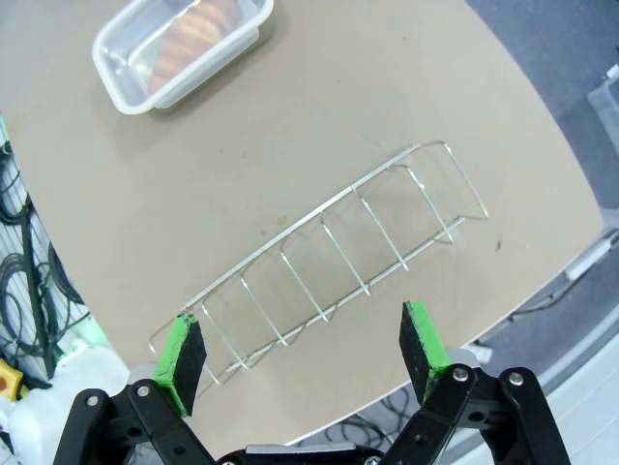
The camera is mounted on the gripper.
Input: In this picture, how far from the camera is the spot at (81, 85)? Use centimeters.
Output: 36.6 cm
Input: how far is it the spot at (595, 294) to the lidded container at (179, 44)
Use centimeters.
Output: 166.2 cm
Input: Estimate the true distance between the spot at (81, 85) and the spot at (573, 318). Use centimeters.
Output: 171.7 cm
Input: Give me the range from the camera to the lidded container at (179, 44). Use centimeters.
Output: 30.1 cm
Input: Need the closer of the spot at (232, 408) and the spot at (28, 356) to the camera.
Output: the spot at (232, 408)
